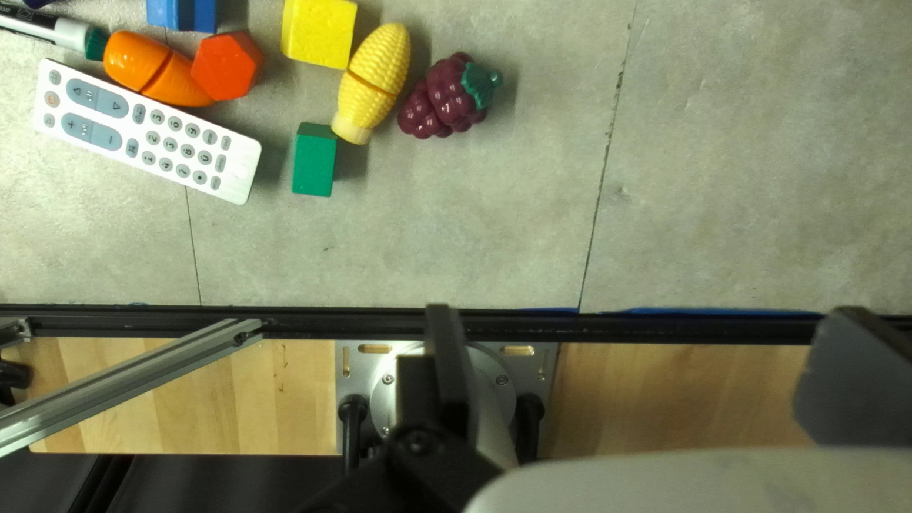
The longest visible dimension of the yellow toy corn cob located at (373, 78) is 78mm.
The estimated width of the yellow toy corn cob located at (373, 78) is 35mm.
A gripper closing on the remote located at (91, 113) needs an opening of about 47mm.
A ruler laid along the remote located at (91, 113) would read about 148mm.
